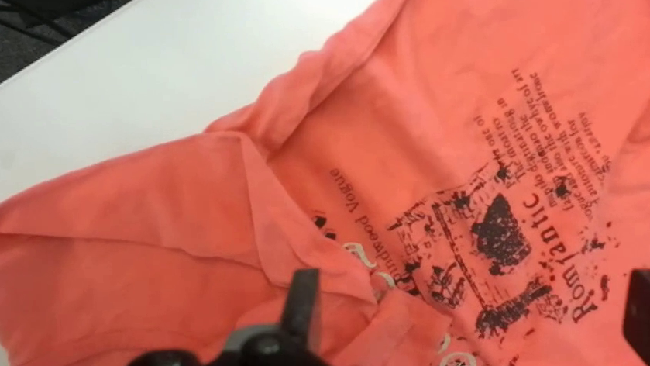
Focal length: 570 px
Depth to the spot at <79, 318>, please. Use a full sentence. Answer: In this image, the depth of the spot at <79, 318> is roughly 36.3 centimetres.
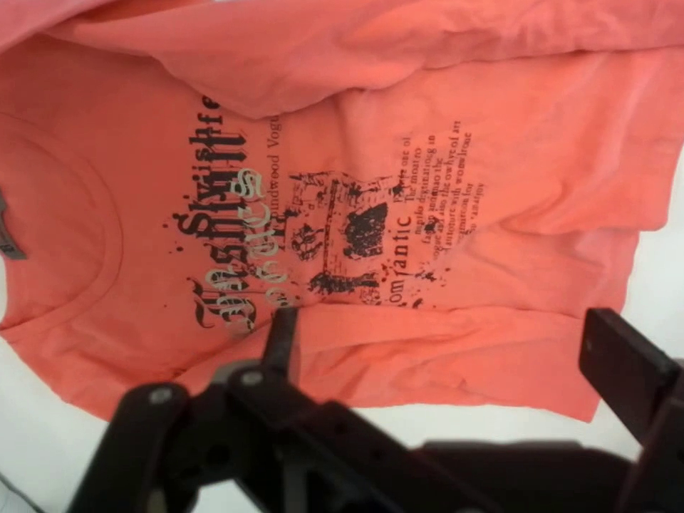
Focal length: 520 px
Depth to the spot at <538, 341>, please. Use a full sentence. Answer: In this image, the depth of the spot at <538, 341> is roughly 48.1 centimetres.
